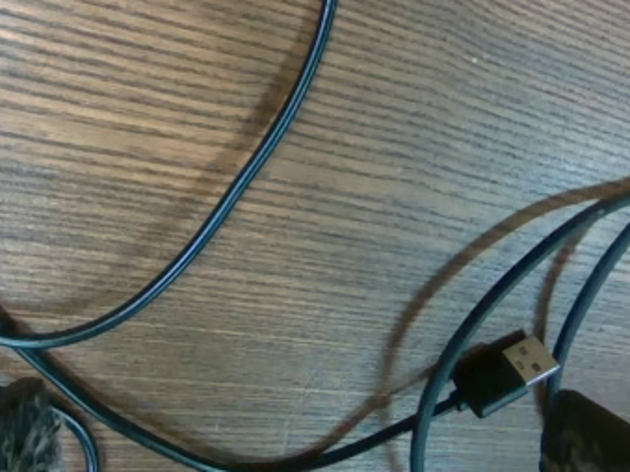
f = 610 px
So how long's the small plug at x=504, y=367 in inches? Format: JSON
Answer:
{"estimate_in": 1.2}
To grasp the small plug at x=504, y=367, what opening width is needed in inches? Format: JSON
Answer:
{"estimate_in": 0.6}
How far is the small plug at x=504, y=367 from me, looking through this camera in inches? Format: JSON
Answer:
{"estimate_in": 6.8}
